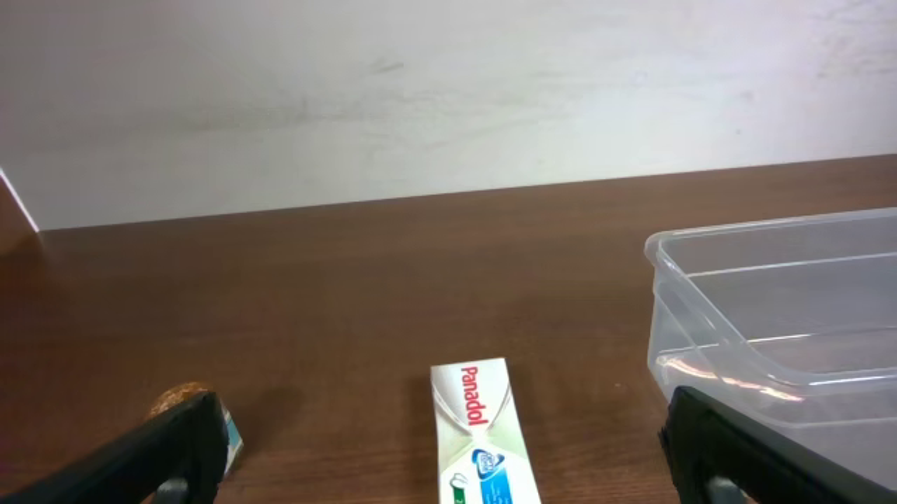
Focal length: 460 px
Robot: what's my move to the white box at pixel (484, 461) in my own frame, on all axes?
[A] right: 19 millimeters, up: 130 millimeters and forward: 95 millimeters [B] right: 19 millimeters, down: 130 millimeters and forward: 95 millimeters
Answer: B
